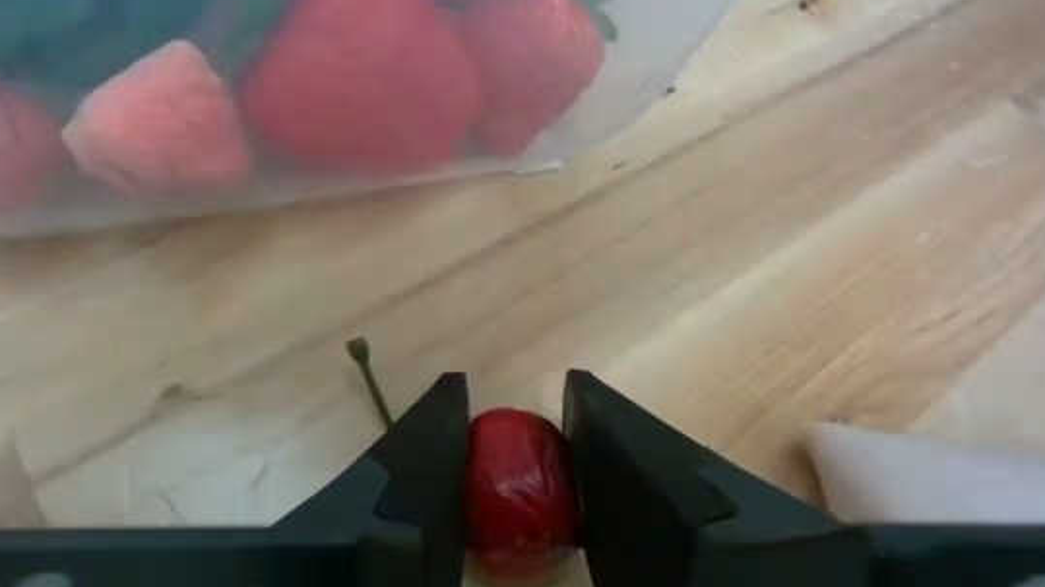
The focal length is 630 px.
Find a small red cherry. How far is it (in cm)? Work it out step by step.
Pixel: (520, 491)
Edges: (521, 411), (521, 578)
Span in the image = 578 - 411 = 167 px
Physical span: about 2.4 cm
Depth = focal length * physical span / span in the image = 630 * 2.4 / 167 = 9.1 cm
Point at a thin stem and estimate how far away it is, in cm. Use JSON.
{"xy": [375, 392], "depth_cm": 10.9}
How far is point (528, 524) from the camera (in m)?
0.086
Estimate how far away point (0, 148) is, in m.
0.088
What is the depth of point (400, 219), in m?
0.128
